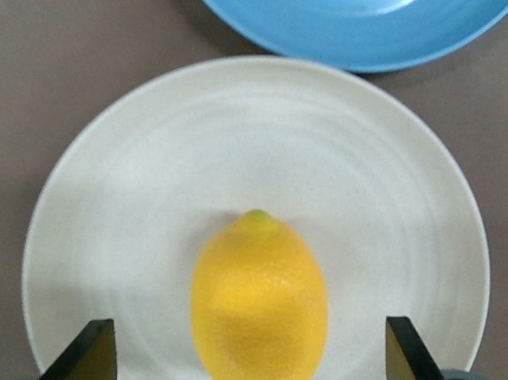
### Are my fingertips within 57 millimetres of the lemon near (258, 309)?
Yes

